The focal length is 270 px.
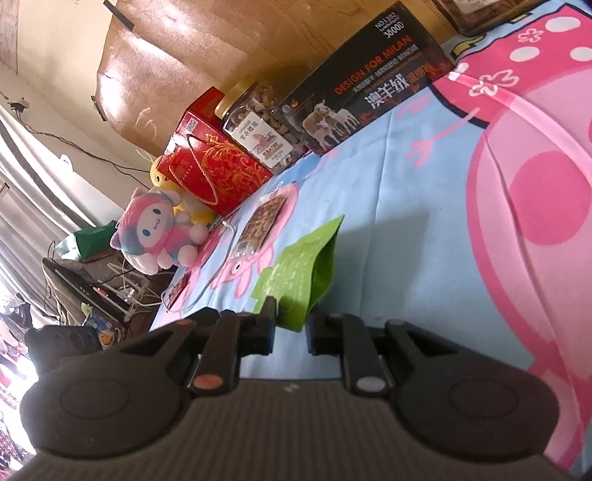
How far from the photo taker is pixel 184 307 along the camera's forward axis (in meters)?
0.395

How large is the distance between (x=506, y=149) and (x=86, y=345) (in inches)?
13.52

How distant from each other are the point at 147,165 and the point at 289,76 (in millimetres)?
558

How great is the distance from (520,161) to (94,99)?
0.899 m

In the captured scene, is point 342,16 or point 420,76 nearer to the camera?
point 420,76

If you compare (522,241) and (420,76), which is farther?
(420,76)

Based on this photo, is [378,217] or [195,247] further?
[195,247]

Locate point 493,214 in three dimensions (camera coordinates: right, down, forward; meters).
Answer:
(0.086, -0.010, 0.092)

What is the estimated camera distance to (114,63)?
462mm

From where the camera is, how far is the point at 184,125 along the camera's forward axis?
1.367 feet

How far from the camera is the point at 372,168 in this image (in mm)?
198

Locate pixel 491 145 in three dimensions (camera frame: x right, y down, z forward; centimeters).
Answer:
(10.5, -4.8, 10.8)

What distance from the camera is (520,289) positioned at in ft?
0.222

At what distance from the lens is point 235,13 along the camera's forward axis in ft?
1.127

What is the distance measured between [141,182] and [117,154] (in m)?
0.134

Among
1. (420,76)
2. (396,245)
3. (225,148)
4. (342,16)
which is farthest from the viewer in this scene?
(225,148)

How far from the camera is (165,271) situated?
2.657 feet

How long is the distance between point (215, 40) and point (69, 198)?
898mm

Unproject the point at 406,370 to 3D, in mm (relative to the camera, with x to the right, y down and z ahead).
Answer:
(31, 35, 61)

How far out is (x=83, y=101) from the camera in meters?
0.586

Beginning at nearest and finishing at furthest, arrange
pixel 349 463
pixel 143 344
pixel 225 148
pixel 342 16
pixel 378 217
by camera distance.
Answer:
pixel 349 463, pixel 143 344, pixel 378 217, pixel 342 16, pixel 225 148

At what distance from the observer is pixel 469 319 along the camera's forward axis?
0.263 ft

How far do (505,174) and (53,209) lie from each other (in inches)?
54.77
